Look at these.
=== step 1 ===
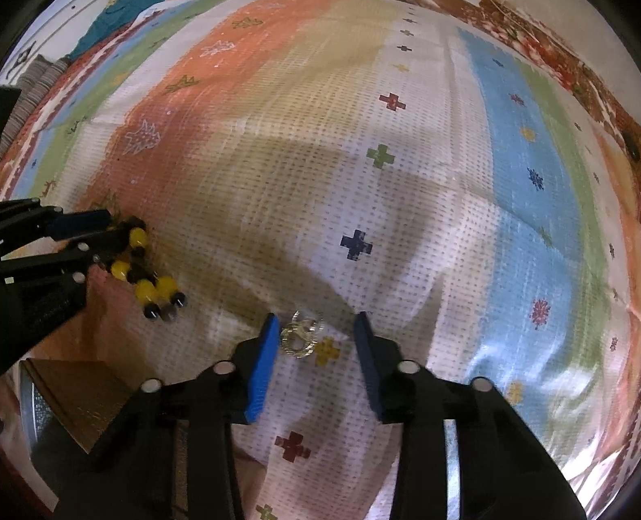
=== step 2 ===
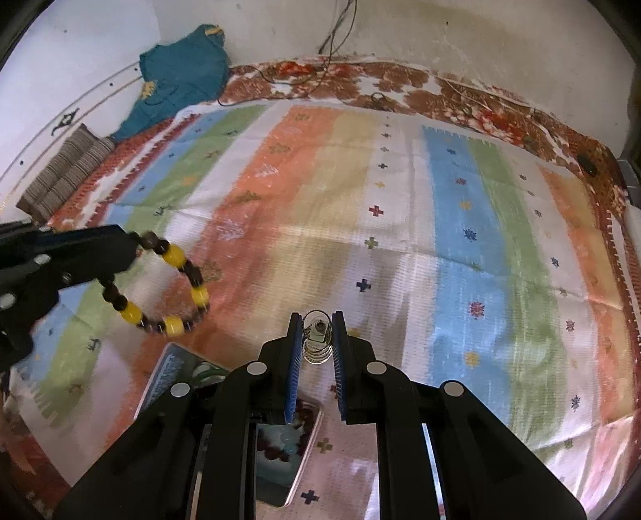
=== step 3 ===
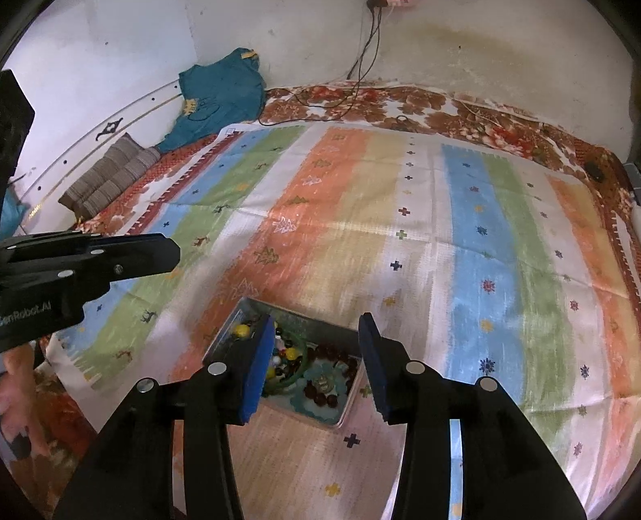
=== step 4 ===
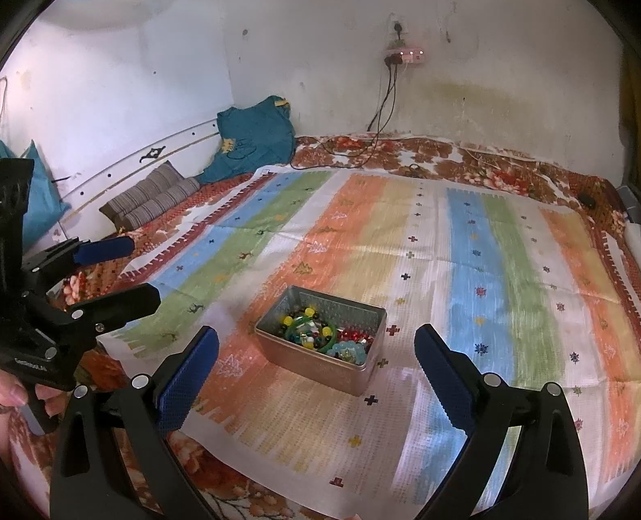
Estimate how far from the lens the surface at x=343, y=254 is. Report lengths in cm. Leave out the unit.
49.4
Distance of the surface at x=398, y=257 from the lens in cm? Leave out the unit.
45.8
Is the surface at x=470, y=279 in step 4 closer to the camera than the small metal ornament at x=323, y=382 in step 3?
nope
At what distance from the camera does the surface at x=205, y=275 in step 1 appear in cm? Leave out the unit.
12.5
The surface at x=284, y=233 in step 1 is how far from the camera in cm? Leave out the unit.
12.9
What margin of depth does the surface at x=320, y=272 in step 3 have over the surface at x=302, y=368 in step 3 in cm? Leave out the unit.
9.7
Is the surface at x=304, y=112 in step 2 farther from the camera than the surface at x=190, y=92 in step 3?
nope
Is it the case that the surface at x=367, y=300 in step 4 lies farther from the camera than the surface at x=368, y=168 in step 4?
nope
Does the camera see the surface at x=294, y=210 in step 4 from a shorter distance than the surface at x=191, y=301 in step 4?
nope
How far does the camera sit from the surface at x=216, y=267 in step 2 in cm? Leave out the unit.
29.6
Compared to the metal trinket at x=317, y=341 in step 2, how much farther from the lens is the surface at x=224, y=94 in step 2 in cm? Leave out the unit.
52.8
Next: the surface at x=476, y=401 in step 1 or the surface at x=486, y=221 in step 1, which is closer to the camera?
surface at x=476, y=401 in step 1
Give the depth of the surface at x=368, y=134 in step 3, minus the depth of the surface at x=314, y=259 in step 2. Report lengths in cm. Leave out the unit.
31.3
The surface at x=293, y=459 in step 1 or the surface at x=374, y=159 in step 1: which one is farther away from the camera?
surface at x=374, y=159 in step 1
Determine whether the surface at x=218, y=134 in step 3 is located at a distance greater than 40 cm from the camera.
yep
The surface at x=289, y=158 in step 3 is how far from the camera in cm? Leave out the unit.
55.5
